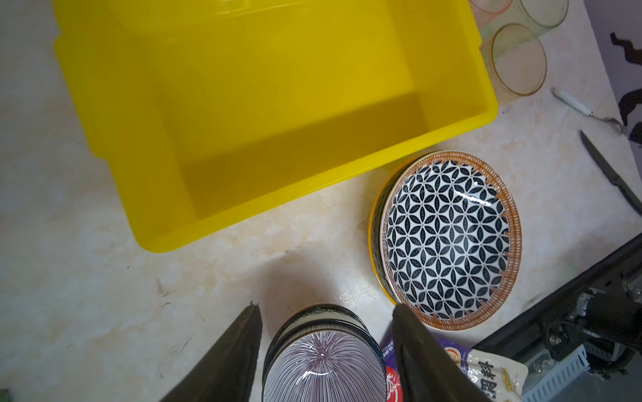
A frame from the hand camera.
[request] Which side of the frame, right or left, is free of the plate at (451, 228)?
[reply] left
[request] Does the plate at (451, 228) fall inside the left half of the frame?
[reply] no
